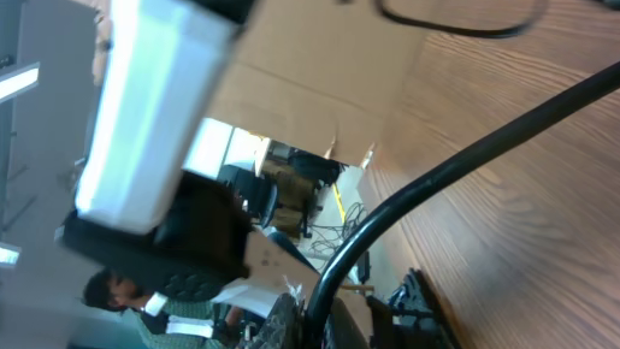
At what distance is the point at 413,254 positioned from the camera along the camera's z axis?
678 millimetres

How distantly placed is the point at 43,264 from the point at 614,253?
17.222 ft

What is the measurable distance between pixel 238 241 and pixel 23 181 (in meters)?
4.610

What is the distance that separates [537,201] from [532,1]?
0.309m

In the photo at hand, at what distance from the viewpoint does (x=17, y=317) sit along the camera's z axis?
4.532m

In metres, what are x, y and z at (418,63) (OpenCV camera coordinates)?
(0.245, -0.251, 0.871)

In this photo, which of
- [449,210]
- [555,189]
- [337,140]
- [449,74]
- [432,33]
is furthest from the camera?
[337,140]

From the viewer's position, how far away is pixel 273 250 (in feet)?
1.205

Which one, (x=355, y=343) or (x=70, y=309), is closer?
(x=355, y=343)

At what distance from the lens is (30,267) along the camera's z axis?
14.340ft

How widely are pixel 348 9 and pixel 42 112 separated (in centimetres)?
389.3

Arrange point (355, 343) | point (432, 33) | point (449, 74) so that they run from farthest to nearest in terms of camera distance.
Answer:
point (432, 33)
point (449, 74)
point (355, 343)

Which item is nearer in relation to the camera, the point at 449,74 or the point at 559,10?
the point at 559,10

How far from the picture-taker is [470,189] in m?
0.578

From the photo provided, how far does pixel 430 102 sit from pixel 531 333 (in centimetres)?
47.7

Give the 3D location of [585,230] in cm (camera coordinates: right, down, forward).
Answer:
(28.0, 5.7, 38.6)

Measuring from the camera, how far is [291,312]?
0.082 metres

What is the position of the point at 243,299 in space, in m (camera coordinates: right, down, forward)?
(-0.060, 0.113, 0.358)

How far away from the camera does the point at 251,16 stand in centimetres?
17.5

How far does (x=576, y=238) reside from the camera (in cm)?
39.4

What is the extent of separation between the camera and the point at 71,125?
12.571ft

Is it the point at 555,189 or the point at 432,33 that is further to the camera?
the point at 432,33

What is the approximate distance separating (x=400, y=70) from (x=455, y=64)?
213 millimetres
